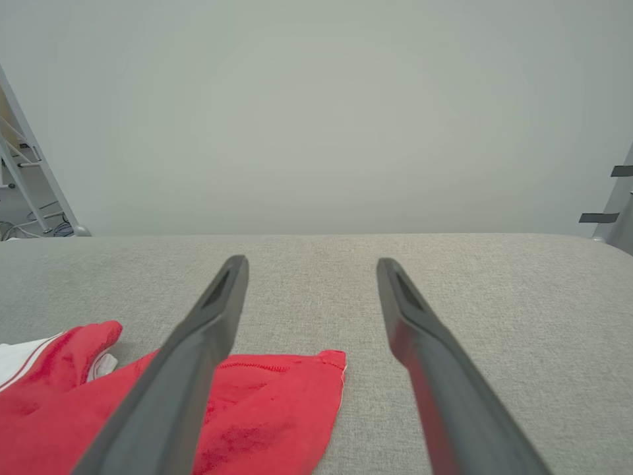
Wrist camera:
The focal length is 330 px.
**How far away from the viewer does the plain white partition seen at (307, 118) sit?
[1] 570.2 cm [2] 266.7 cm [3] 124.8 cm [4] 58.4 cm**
[4]

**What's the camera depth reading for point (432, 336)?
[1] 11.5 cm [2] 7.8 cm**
[2]

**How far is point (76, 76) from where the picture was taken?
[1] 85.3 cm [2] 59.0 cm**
[2]

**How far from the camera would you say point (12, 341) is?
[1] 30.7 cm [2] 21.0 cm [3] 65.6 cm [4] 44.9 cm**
[1]

